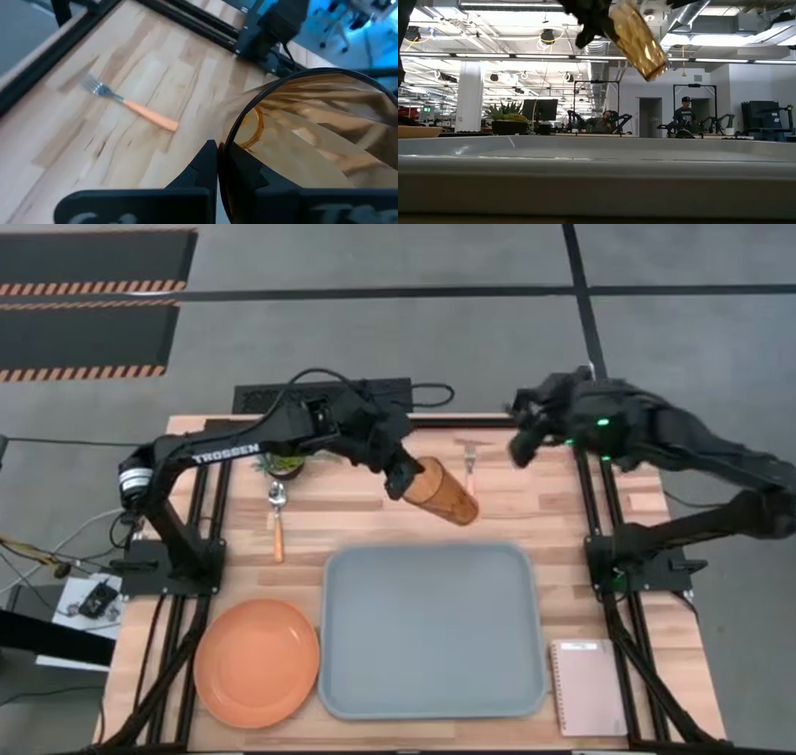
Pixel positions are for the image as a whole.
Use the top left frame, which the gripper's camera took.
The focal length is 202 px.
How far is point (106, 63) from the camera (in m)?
0.400
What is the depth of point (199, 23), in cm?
52.6
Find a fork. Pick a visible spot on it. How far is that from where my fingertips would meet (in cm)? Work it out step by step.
Where the fingertips would meet: at (219, 149), depth ≈ 11.0 cm
Fork: at (127, 104), depth ≈ 37.2 cm
Ahead = object depth − fingertip depth = 37.2 − 11.0 = 26.2 cm
Right of the fingertips ≈ -14.5 cm
Down from the fingertips ≈ -3.7 cm
Distance = √(ahead² + right² + down²) = √(26.2² + (-14.5)² + (-3.7)²) = 30.2 cm
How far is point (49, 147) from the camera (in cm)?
30.5
